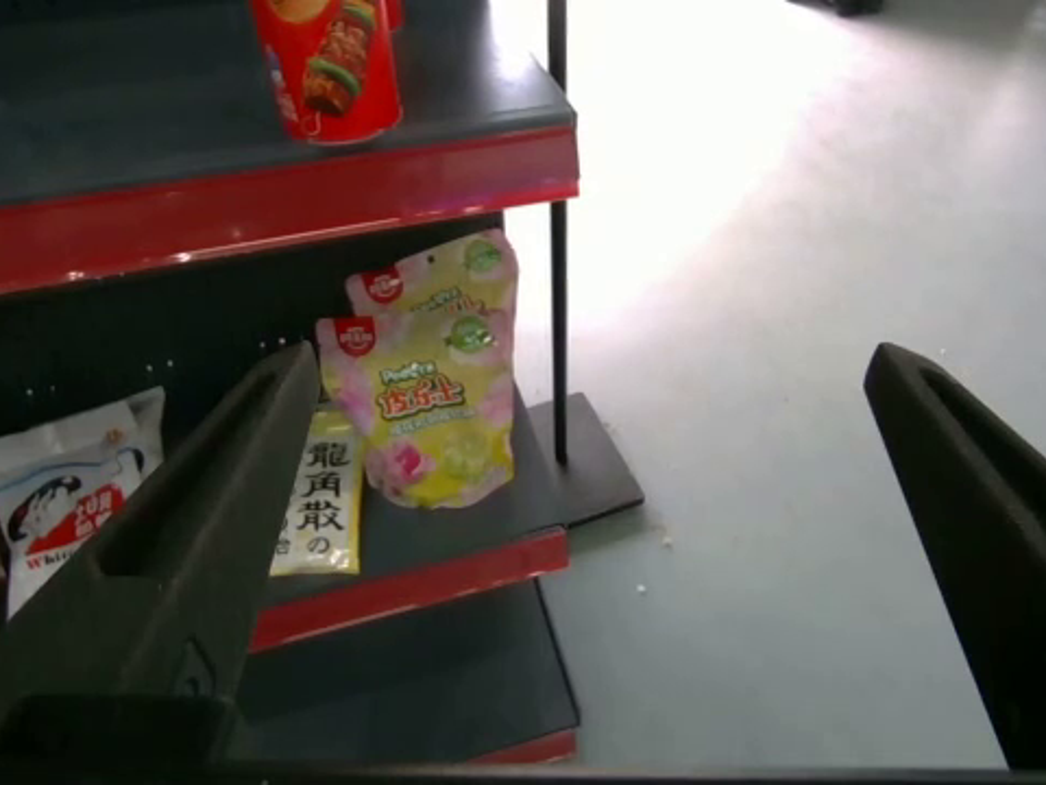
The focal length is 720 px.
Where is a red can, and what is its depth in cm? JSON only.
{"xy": [325, 35], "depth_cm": 33.8}
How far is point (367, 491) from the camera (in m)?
0.730
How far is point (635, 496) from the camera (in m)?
1.312
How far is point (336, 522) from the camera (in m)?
0.693
